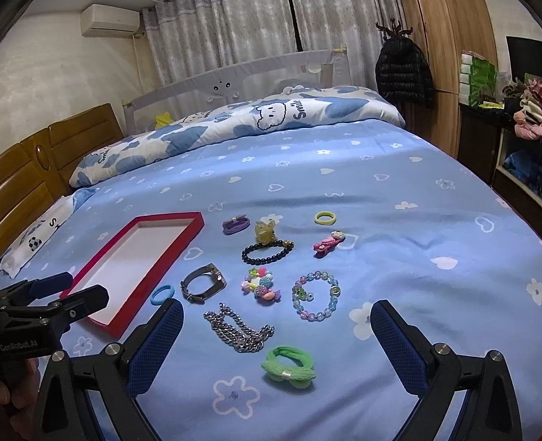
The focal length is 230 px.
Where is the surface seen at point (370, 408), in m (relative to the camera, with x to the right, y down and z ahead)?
(0.080, 0.150, 0.123)

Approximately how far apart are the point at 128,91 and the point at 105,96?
1.219ft

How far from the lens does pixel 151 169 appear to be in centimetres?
98.4

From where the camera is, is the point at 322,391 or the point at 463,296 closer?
the point at 322,391

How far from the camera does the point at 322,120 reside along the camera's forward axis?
102.5cm

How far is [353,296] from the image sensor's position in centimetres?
22.7

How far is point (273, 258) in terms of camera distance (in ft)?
1.048

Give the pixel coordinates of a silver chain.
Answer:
(236,331)

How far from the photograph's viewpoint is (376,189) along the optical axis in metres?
0.425

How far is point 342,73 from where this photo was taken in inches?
53.87

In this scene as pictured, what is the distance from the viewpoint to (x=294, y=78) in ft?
4.764

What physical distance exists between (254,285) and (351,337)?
0.434 feet

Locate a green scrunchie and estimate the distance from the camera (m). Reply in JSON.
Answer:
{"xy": [288, 362], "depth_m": 0.179}

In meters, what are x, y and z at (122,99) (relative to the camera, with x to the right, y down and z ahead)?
(-1.497, -1.247, 1.712)

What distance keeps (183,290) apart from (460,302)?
13.67 inches

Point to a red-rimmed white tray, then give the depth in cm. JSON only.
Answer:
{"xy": [175, 252], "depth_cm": 36.2}

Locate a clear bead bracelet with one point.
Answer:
(316, 295)

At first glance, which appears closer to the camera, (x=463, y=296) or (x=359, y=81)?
(x=463, y=296)

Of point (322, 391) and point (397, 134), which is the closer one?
point (322, 391)

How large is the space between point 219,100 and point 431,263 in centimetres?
177.2

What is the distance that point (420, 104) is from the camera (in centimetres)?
150.1
